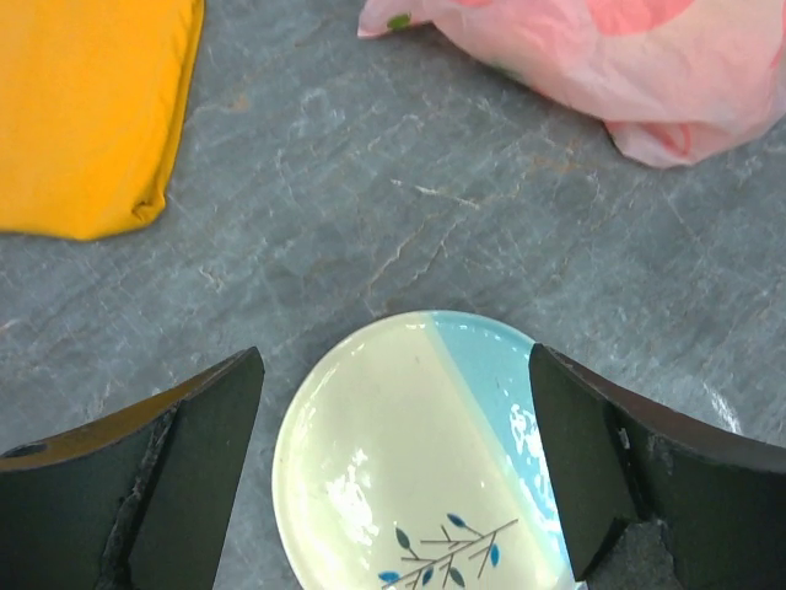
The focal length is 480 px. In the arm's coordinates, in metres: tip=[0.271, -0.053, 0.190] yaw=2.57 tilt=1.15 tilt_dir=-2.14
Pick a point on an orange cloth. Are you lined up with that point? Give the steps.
Orange cloth: at (96, 70)
Where the gripper would land, going straight down: (397, 397)
Offset right in the image: about -0.227 m
Offset up in the image: about 0.237 m
Image right, in the arm's axes = (cos(yaw), sin(yaw)) = (cos(2.57), sin(2.57)) = (-0.841, 0.541)
Image up, in the arm's axes = (-sin(yaw), cos(yaw)) = (-0.541, -0.841)
Move = offset right * image right + offset up * image up = -0.227 * (-0.841, 0.541) + 0.237 * (-0.541, -0.841) = (0.063, -0.322) m
New position = tip + move = (0.271, -0.053) + (0.063, -0.322) = (0.334, -0.375) m
Length of the move = sqrt(0.063^2 + (-0.322)^2) = 0.328 m
Lined up (within 0.02 m)? 0.328 >= 0.02, so no
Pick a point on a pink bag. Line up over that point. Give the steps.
Pink bag: at (683, 79)
Where the gripper would land, going straight down: (397, 397)
Offset right in the image: about 0.182 m
Offset up in the image: about 0.193 m
Image right, in the arm's axes = (cos(yaw), sin(yaw)) = (cos(2.57), sin(2.57)) = (-0.841, 0.541)
Image up, in the arm's axes = (-sin(yaw), cos(yaw)) = (-0.541, -0.841)
Move = offset right * image right + offset up * image up = 0.182 * (-0.841, 0.541) + 0.193 * (-0.541, -0.841) = (-0.257, -0.064) m
New position = tip + move = (0.271, -0.053) + (-0.257, -0.064) = (0.014, -0.117) m
Length of the move = sqrt((-0.257)^2 + (-0.064)^2) = 0.265 m
Already lined up (within 0.02 m)? 0.265 >= 0.02, so no
